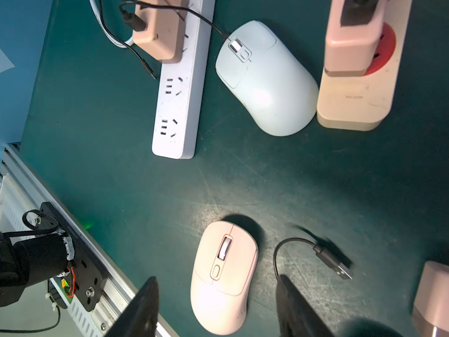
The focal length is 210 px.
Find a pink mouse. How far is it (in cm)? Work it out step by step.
Position in the image: (219, 307)
Endpoints: (192, 272), (250, 283)
Span in the image = √((250 − 192)² + (283 − 272)²) = 59 px
Real span ≈ 5.6 cm
Depth = focal length × real span / span in the image = 210 × 5.6 / 59 = 19.9 cm
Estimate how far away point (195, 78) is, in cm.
22.2
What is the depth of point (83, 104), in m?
0.348
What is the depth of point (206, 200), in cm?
23.7
